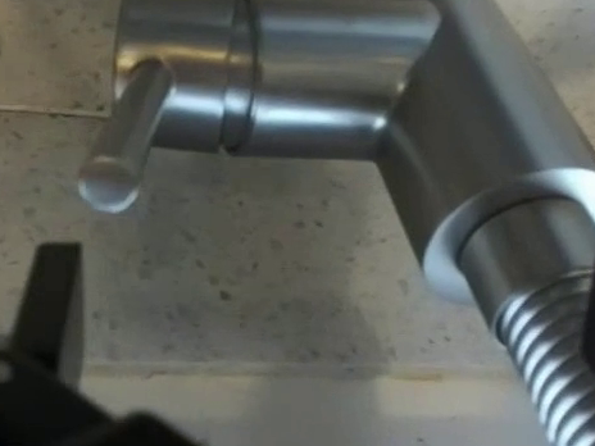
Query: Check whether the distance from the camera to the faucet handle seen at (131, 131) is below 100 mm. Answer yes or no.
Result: No
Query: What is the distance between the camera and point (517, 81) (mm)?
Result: 237 mm
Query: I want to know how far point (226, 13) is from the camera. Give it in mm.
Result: 228 mm
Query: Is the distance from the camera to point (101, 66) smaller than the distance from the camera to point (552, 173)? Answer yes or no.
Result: No
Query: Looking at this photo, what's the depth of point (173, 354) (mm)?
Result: 260 mm
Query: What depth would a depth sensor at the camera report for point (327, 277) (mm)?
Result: 298 mm
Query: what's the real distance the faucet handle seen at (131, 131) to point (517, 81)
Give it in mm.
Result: 99 mm
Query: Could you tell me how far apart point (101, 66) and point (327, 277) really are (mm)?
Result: 100 mm
